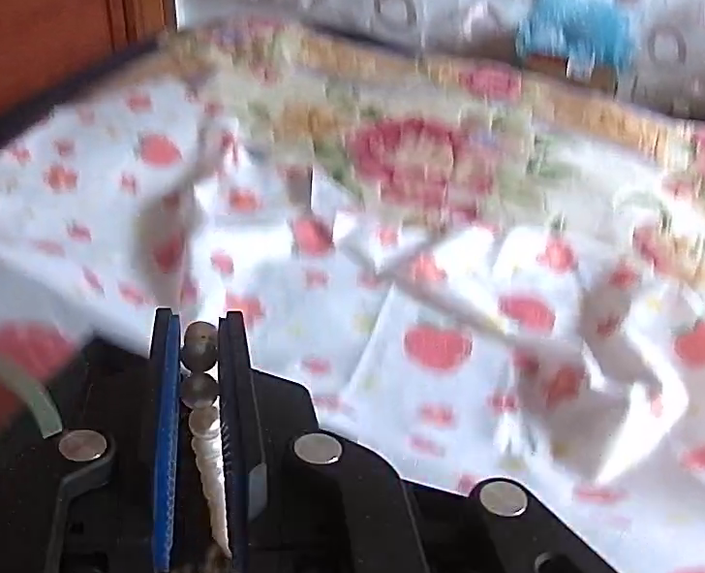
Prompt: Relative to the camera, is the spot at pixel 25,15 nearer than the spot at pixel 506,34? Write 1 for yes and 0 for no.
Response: 1

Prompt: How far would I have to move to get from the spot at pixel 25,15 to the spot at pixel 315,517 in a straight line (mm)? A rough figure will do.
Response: 1139

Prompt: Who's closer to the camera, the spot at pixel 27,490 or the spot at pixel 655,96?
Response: spot at pixel 27,490

